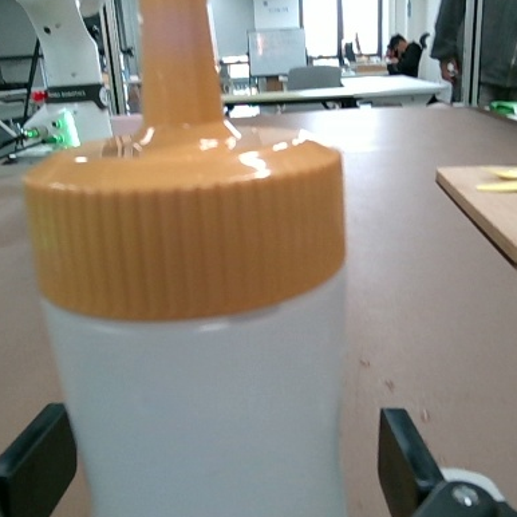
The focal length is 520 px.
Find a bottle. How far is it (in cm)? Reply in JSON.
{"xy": [189, 256], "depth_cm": 6.9}
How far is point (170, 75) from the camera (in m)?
0.081
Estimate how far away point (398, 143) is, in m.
1.043
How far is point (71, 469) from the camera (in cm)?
14.8
